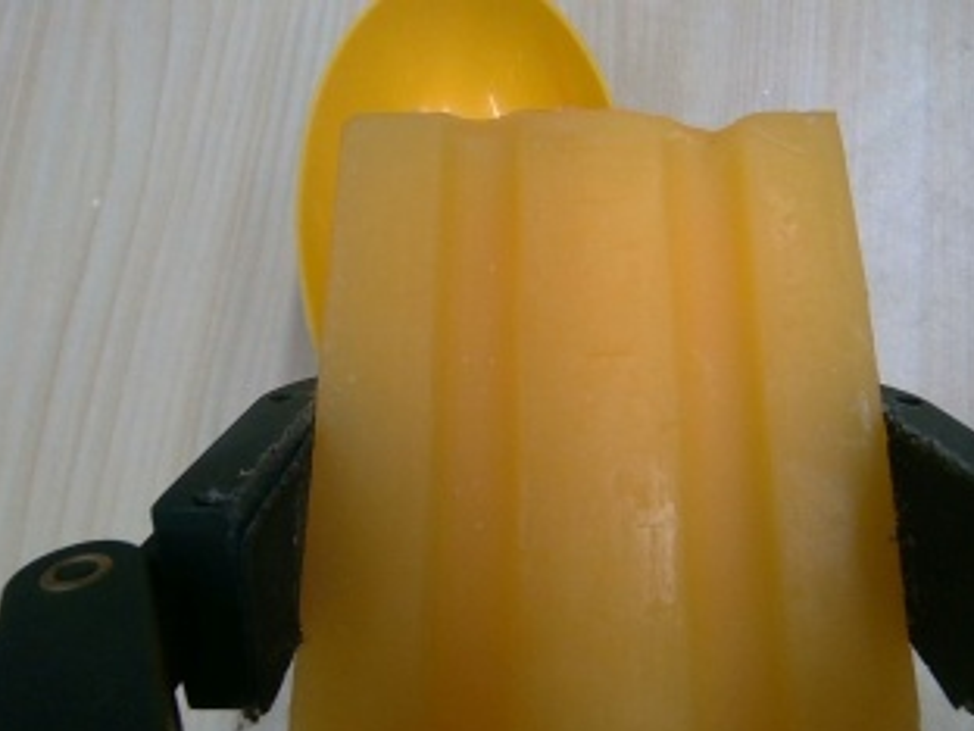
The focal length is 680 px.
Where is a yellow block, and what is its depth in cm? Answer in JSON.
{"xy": [600, 557], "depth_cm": 7.5}
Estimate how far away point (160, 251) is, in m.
0.22
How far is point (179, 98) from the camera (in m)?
0.23
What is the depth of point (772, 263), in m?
0.08
